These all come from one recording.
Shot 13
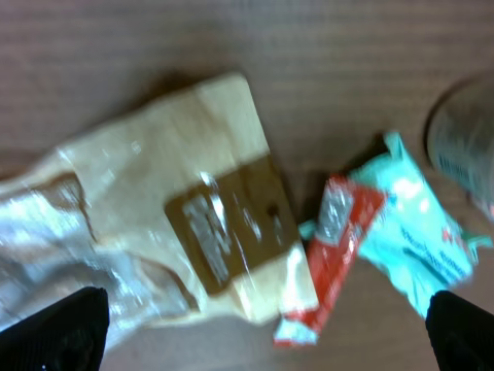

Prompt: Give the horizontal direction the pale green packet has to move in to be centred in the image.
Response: Left

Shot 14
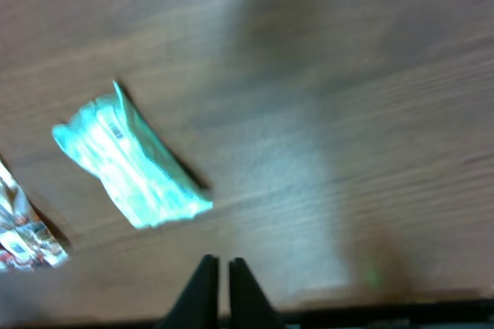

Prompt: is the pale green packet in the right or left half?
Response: Left

